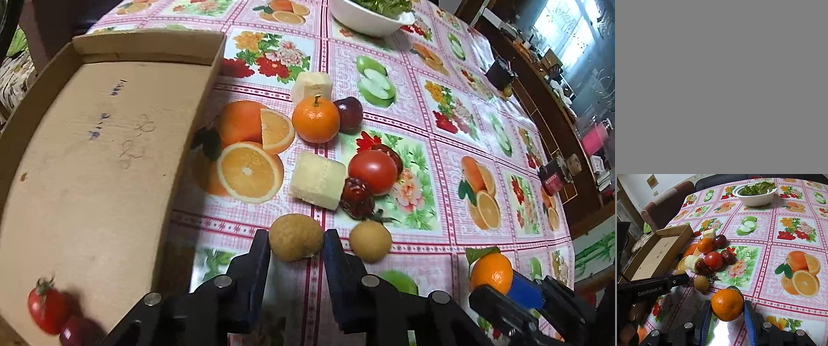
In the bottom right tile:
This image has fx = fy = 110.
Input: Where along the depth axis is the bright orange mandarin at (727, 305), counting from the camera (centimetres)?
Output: Approx. 10.1 centimetres.
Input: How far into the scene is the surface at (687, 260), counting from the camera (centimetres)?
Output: Approx. 22.0 centimetres.
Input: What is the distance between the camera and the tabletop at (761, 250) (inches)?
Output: Approx. 8.3 inches.
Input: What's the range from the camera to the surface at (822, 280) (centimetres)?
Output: Approx. 12.6 centimetres.
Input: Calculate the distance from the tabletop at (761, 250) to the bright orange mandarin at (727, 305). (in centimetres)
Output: Approx. 14.4 centimetres.
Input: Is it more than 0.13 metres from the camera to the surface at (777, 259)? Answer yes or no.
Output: Yes.
